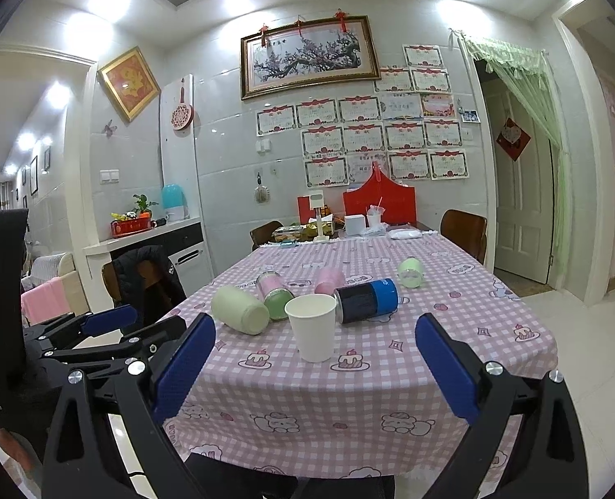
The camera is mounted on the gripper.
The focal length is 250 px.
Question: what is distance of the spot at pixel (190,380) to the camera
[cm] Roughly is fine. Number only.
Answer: 8

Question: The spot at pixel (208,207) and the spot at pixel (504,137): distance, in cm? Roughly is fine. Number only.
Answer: 278

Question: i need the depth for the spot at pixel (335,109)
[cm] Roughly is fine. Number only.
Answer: 148

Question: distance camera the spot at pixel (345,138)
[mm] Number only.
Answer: 1515

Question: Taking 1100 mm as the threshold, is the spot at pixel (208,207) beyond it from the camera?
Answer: yes

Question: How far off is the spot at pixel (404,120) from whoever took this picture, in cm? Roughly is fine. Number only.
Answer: 141

